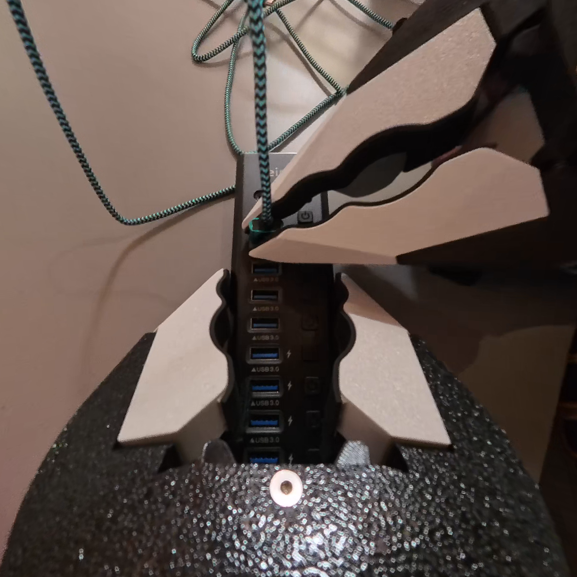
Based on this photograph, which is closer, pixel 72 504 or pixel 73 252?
pixel 72 504

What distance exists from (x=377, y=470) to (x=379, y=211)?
0.077m

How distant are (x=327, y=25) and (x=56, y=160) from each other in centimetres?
23.8

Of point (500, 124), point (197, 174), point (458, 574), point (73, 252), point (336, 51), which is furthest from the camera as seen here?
point (336, 51)

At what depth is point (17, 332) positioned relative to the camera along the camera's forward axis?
14.0 cm

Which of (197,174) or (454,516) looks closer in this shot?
(454,516)

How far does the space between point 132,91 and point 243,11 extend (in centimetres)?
12.5

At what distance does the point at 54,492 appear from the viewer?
49 millimetres

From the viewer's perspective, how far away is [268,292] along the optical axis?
127 millimetres

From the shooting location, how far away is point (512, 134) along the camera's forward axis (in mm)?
93

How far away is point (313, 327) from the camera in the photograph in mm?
121

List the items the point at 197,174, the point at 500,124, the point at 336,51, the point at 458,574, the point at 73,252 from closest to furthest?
the point at 458,574
the point at 500,124
the point at 73,252
the point at 197,174
the point at 336,51

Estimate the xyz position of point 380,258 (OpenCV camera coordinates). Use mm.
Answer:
(32, -10, 96)

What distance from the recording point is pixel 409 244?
3.59 inches

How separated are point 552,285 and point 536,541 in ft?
0.537

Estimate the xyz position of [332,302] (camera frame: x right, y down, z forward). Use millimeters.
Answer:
(22, 7, 131)

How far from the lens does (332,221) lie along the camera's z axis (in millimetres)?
101

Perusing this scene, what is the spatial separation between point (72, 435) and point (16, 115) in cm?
25.2

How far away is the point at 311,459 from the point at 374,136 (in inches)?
4.77

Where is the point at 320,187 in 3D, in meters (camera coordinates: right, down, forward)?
(0.013, -0.040, 0.111)

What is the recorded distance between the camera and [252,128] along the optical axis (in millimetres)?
196

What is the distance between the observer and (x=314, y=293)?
0.417 ft

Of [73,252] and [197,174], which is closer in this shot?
[73,252]
